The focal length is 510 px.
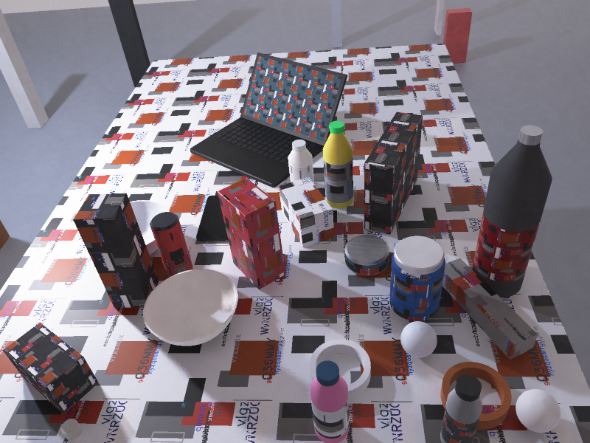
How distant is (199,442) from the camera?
75.1cm

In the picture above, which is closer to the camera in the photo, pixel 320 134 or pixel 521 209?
pixel 521 209

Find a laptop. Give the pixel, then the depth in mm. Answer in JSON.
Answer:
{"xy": [276, 119], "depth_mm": 1405}

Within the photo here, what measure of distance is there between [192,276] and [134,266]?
108mm

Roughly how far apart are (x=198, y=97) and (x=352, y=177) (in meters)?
0.73

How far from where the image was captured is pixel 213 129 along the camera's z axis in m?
1.46

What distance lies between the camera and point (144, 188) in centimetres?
126.4

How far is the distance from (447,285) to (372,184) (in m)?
0.24

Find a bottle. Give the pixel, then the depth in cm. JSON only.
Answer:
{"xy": [338, 167], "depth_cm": 107.1}

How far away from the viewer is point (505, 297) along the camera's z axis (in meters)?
0.91

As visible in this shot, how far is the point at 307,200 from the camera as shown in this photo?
1.05 metres

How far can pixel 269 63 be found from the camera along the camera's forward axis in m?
1.42

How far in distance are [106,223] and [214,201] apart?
1.239 ft

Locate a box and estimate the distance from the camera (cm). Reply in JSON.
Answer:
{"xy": [116, 248], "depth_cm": 86.6}

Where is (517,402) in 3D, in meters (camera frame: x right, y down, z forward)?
(0.312, 0.254, 0.721)

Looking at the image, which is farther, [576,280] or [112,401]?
[576,280]

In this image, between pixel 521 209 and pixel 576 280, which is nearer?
pixel 521 209

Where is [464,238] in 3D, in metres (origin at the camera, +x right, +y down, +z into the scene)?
(0.342, 0.033, 1.034)

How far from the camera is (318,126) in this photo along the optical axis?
4.365 feet

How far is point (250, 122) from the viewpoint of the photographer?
144.5 cm
